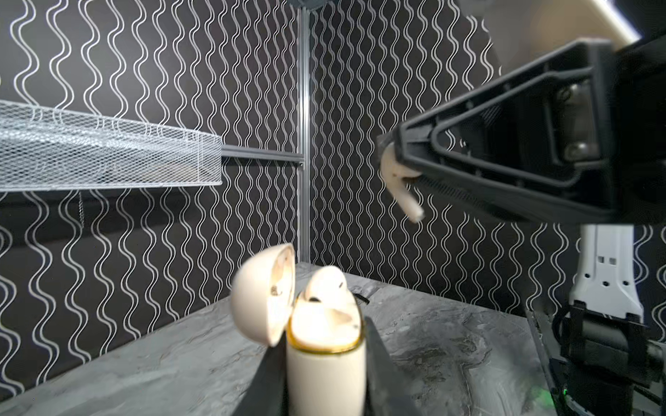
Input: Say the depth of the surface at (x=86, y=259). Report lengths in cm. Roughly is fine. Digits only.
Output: 48
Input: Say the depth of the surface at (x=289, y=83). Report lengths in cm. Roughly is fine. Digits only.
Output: 93
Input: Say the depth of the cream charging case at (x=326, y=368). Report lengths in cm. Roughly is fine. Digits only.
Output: 6
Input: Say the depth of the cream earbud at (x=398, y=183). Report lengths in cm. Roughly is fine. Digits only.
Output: 11
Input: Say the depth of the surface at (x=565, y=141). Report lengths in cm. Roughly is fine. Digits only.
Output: 10
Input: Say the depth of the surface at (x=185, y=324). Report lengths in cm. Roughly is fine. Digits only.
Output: 58
